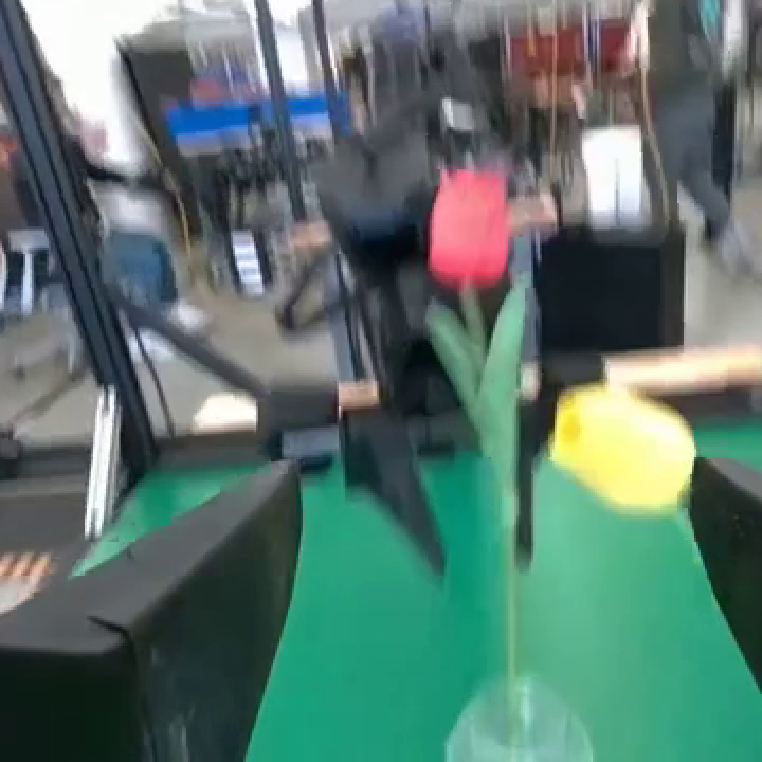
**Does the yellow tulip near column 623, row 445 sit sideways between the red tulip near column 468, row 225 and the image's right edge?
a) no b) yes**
b

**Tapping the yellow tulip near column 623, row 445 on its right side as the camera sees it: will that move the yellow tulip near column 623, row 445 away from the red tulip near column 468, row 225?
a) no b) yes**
a

